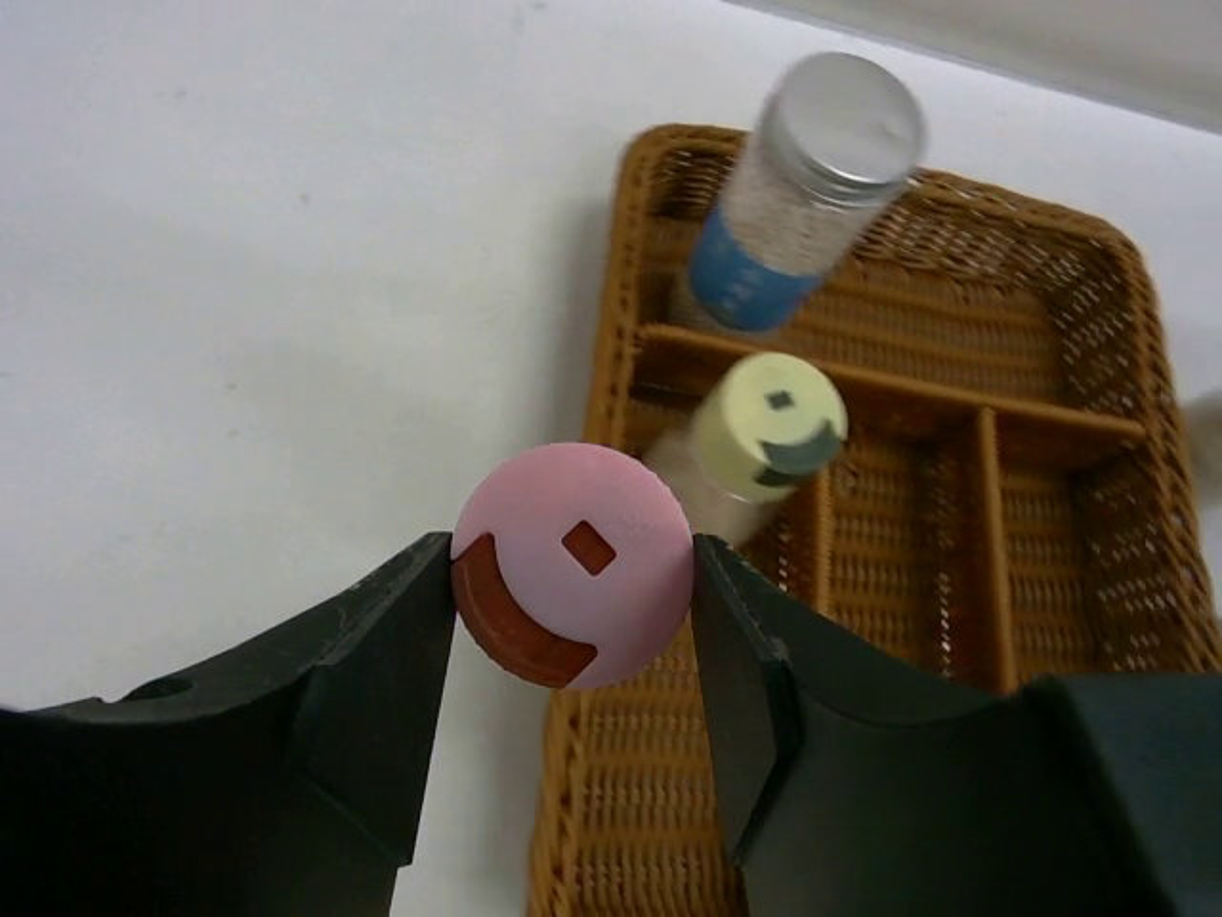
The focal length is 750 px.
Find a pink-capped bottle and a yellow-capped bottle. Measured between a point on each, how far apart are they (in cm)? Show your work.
Pink-capped bottle: pixel (579, 558), depth: about 13.6 cm
Yellow-capped bottle: pixel (760, 436), depth: about 26.1 cm
Offset across the image: about 6.7 cm
Depth offset = 26.1 - 13.6 = 12.5 cm
Distance = sqrt(offset across the image^2 + depth offset^2) = sqrt(6.7^2 + 12.5^2) = 14.2 cm
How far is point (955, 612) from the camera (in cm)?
35.0
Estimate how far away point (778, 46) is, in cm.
49.1
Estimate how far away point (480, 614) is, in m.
0.136
